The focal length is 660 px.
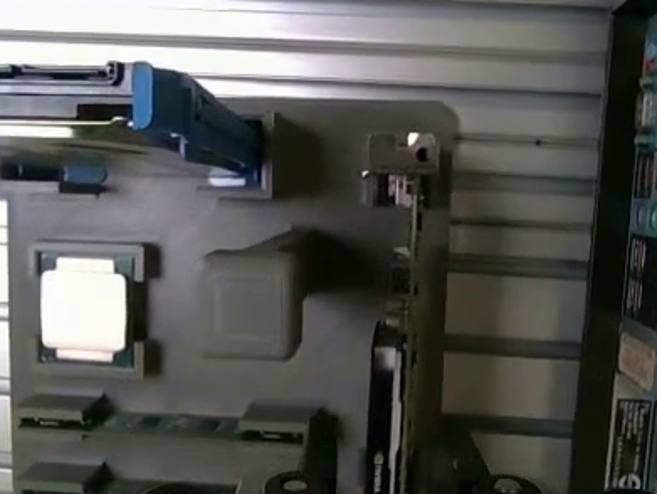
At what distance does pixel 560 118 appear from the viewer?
311 millimetres

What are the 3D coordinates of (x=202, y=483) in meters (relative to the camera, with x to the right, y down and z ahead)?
(-0.063, 0.118, 0.328)

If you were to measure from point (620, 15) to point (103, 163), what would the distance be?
23.5cm

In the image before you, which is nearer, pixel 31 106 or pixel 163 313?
pixel 31 106

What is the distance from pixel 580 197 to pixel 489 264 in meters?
0.05

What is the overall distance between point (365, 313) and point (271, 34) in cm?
14.2

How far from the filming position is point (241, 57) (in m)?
0.32

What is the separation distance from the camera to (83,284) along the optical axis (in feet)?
1.03

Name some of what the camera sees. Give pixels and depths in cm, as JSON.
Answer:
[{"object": "upright gpu", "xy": [383, 432], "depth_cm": 24.7}]

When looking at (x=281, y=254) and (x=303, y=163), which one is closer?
(x=281, y=254)

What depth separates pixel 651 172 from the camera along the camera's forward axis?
10.84 inches

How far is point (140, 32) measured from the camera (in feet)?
1.07

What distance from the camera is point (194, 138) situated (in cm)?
18.7

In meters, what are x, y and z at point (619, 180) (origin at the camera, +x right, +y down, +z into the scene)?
(0.130, -0.030, 0.293)

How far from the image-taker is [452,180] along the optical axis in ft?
1.04

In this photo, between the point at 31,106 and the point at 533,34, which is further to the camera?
the point at 533,34

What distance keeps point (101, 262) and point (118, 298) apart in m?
0.02

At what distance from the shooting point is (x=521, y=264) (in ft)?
1.04
